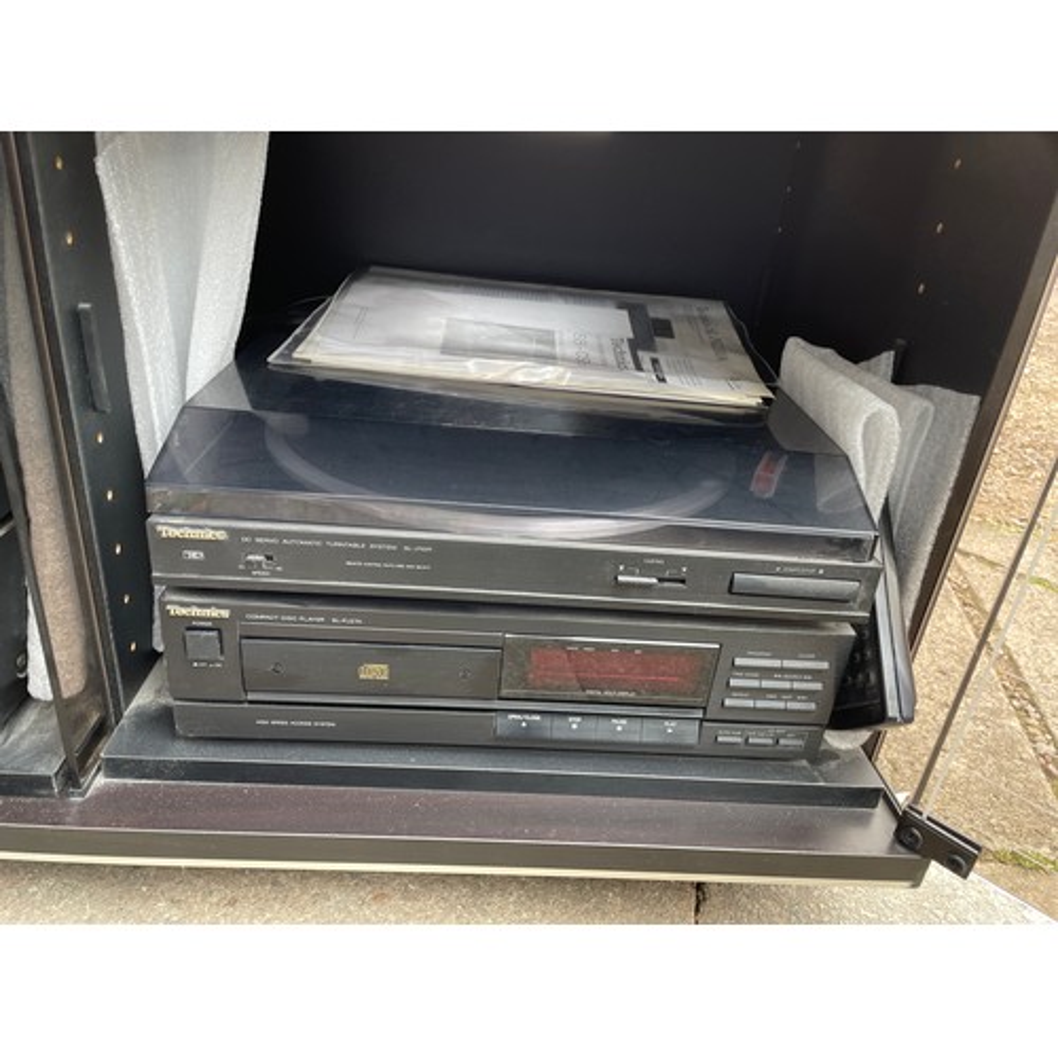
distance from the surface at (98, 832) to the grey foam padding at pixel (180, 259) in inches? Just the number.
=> 14.3
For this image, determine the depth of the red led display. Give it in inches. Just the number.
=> 33.6
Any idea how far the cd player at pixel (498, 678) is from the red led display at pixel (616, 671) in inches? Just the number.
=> 2.9
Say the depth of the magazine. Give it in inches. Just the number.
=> 38.8
